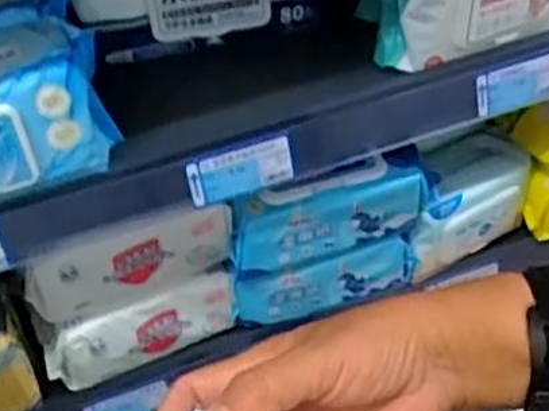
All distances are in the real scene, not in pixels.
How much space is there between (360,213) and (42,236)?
0.916 feet

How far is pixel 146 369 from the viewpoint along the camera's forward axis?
2.535 feet

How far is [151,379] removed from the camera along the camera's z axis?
0.775m

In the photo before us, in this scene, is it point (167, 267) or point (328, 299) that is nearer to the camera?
point (167, 267)

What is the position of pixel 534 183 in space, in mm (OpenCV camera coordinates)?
(265, -21, 851)

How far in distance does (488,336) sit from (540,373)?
0.029 m

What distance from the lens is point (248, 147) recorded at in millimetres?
628

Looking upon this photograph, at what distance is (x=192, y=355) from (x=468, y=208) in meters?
0.301

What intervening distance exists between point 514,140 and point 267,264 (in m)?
0.286

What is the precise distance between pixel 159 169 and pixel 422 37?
22.7 cm

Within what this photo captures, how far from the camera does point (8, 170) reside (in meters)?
0.560

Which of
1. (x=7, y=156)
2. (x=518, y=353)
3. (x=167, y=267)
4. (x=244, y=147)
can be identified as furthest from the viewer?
(x=167, y=267)

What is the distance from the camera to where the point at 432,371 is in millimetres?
381

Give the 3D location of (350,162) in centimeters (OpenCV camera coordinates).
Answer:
(6.3, -3.6, 70.1)

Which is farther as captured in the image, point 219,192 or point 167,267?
point 167,267

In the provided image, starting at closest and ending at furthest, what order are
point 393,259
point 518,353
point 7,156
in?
point 518,353 < point 7,156 < point 393,259

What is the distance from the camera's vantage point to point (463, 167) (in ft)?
2.773

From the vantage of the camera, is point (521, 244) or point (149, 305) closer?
point (149, 305)

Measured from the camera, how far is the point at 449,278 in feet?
2.798

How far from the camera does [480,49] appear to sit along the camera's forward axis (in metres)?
0.666

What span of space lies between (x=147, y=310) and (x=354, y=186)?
21.5cm

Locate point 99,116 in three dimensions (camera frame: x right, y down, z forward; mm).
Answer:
(-128, -64, 605)

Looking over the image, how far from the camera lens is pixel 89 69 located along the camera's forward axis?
56.6 cm
